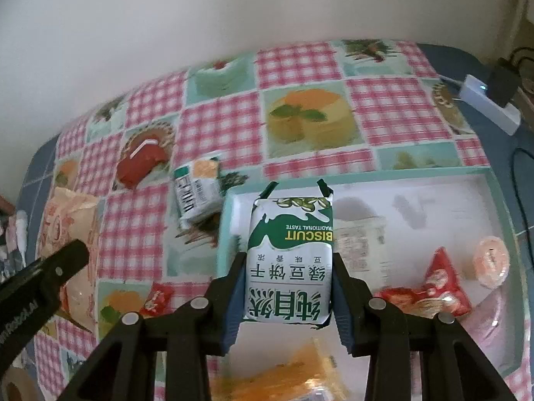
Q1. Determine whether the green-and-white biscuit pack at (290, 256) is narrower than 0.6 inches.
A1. No.

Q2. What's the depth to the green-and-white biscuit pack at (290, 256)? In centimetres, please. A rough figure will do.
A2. 10 centimetres.

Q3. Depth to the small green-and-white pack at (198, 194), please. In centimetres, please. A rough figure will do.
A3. 23 centimetres.

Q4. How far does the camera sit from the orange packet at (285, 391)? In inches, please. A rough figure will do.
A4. 5 inches.

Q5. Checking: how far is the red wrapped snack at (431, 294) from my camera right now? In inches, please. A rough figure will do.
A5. 5 inches.

